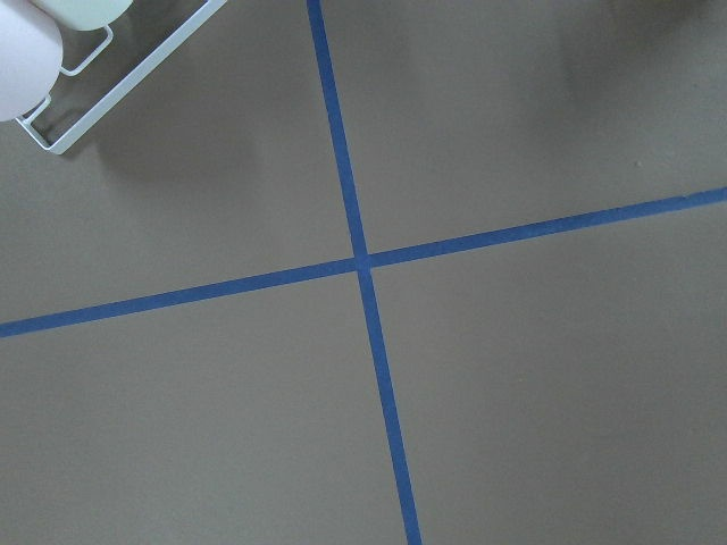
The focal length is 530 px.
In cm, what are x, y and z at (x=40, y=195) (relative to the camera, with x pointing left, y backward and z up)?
(23.5, -38.3, 5.8)

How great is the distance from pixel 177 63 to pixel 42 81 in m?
0.11

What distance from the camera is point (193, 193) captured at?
0.38 meters

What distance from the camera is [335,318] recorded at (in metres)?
0.38

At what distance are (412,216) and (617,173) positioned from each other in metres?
0.15

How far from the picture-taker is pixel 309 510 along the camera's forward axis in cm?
37.2

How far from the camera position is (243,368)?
1.234ft

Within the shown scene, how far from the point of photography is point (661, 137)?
37.2cm

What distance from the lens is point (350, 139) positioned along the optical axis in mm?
378

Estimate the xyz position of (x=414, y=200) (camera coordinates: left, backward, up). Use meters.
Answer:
(-0.036, -0.376, 0.054)

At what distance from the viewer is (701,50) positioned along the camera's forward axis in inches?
14.65

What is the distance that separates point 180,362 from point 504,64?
31.5cm

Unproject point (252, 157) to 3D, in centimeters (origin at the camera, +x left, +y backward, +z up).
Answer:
(8.0, -37.9, 8.5)

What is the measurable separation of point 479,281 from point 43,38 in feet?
0.98

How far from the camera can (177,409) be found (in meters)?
0.38

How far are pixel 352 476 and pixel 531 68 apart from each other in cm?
31.5

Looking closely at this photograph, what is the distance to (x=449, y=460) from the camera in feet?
1.22

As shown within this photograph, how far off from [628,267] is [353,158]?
208 mm
